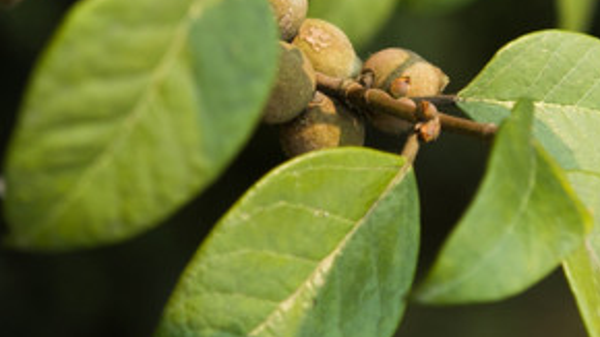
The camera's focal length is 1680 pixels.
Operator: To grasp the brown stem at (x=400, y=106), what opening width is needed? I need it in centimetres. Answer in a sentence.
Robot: The brown stem at (x=400, y=106) measures 0.3 centimetres across.
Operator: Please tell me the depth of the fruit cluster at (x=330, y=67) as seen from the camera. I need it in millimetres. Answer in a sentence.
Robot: Looking through the camera, the fruit cluster at (x=330, y=67) is about 261 millimetres away.
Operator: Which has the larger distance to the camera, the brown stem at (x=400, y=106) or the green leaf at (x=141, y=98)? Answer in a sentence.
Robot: Of the brown stem at (x=400, y=106) and the green leaf at (x=141, y=98), the more distant from the viewpoint is the brown stem.
